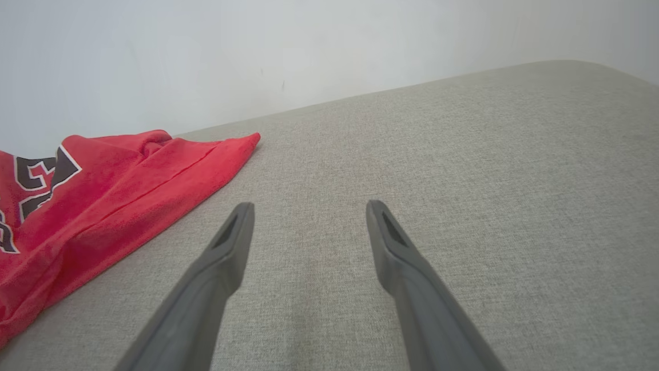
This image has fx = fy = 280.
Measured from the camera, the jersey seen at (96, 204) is 21.8 cm away.
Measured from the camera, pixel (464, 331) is 6.1 cm away.
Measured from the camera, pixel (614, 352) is 11.6 cm away.
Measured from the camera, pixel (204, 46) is 54.4 cm away.
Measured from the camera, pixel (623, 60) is 53.0 cm away.
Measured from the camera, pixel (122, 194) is 23.0 cm away.
